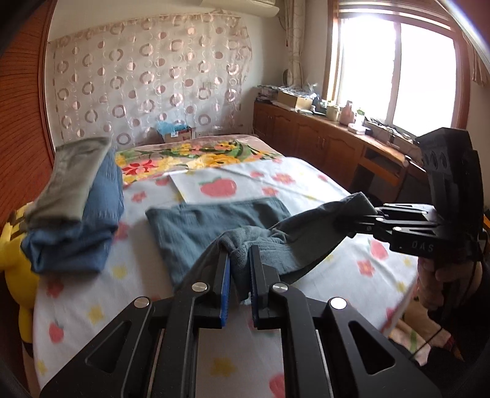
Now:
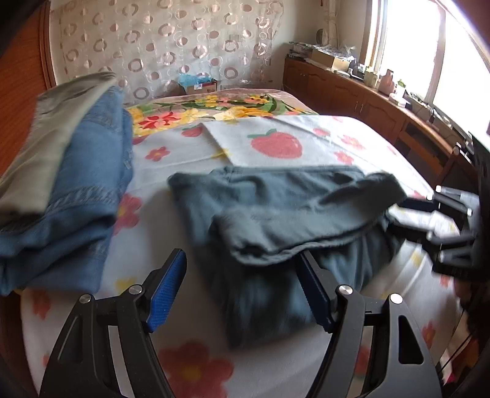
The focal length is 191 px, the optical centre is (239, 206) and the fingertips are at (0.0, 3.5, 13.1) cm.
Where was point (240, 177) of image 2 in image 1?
[187, 210]
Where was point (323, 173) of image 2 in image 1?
[246, 204]
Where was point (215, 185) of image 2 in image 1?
[172, 214]
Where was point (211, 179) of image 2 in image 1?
[169, 211]
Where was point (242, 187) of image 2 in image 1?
[187, 216]
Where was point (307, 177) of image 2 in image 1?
[233, 207]
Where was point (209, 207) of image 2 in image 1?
[168, 226]
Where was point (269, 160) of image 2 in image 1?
[210, 198]
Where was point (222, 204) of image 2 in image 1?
[175, 225]
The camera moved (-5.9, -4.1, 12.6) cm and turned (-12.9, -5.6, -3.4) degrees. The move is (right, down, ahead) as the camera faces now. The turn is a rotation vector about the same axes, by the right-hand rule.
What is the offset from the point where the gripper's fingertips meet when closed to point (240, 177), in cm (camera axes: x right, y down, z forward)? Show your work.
Match in image 1: (187, 210)
Lens distortion: too large to triangulate
Depth by eye ≈ 19.9 cm
Right of the camera = (x - centre x) · depth / focal length = (240 - 239) · 19.9 / 191 = 0.1 cm
Down from the camera = (y - centre y) · depth / focal length = (177 - 206) · 19.9 / 191 = -3.0 cm
From the fingertips = (right, down, depth) - fingertips = (0.1, -3.0, 19.9) - (0.0, 3.5, 13.1) = (0.1, -6.5, 6.8) cm
Would closing now pinch that exact spot? no
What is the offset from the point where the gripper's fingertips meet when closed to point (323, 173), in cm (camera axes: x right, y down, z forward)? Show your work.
Match in image 1: (246, 204)
Lens distortion: too large to triangulate
Depth by eye ≈ 22.3 cm
Right of the camera ≈ 10.7 cm
Down from the camera ≈ -4.2 cm
From the fingertips = (right, down, depth) - fingertips = (10.7, -4.2, 22.3) - (0.0, 3.5, 13.1) = (10.7, -7.7, 9.2) cm
Would closing now pinch that exact spot? no
